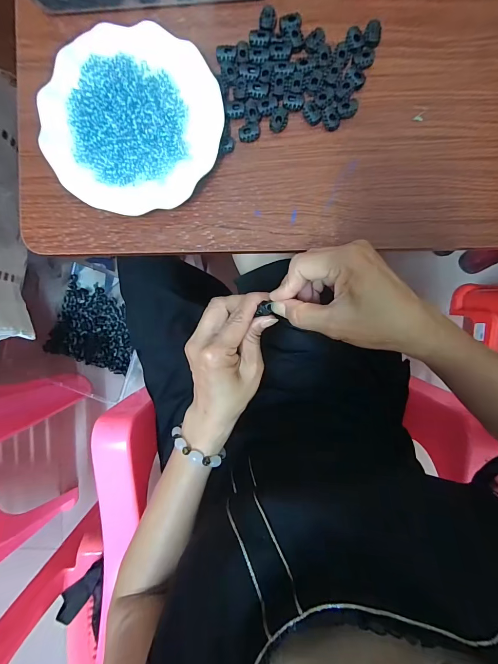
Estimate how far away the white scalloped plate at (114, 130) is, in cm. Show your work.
Edges: (137, 23), (137, 217)
Physical size ~ 20.1 cm
Size in pixels = 217 - 23 = 194 px
Focal length ~ 330 px
Distance = focal length * physical size / size in pixels = 330 * 20.1 / 194 = 34.2 cm
